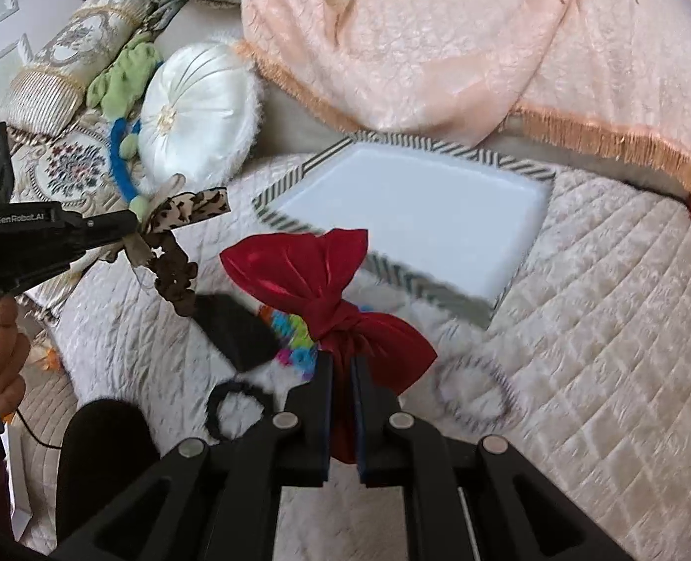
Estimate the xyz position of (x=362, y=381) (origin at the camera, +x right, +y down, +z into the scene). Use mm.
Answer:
(6, 32, 94)

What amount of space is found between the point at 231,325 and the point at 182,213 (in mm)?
109

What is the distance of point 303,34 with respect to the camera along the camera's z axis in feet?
1.184

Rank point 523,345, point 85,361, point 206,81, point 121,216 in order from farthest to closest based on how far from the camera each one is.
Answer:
1. point 206,81
2. point 85,361
3. point 523,345
4. point 121,216

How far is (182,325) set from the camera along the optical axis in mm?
307

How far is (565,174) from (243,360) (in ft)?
1.518

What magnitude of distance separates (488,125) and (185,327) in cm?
47.0

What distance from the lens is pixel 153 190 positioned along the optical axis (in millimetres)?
618

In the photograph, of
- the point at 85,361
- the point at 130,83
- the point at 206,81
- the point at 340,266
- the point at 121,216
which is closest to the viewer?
the point at 340,266

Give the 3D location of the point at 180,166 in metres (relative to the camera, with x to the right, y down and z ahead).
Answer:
(-0.330, -0.230, 0.513)

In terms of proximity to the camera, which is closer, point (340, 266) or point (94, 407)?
point (340, 266)

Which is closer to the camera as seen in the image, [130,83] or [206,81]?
[206,81]

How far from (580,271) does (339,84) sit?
411 mm

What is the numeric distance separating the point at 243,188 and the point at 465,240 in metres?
0.412

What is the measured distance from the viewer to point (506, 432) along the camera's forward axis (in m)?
0.162

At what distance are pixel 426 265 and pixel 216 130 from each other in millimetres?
453

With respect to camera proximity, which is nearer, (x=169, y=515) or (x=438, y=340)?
(x=169, y=515)

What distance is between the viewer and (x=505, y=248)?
10.49 inches

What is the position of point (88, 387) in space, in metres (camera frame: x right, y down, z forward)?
(-0.368, 0.153, 0.297)

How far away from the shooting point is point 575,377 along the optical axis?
17.1cm

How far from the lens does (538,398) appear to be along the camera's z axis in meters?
0.172

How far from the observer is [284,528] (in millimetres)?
149

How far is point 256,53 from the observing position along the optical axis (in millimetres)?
443
